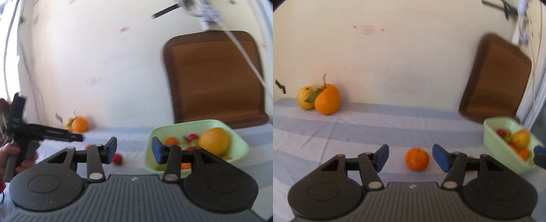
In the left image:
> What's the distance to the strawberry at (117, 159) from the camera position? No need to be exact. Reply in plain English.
The camera is 10 inches from the strawberry at (117, 159).
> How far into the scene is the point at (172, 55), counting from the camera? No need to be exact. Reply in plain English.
Roughly 15 inches.
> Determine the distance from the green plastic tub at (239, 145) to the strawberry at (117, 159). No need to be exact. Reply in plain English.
Just about 10 inches.
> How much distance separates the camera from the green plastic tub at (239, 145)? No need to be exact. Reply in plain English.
Depth: 6 inches.
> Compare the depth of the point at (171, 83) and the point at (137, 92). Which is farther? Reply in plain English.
That's the point at (137, 92).
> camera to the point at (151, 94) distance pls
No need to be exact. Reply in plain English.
About 18 inches from the camera.
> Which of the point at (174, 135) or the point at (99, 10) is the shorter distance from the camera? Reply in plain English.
That would be the point at (174, 135).
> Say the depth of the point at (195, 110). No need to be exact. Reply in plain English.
Its depth is about 16 inches.
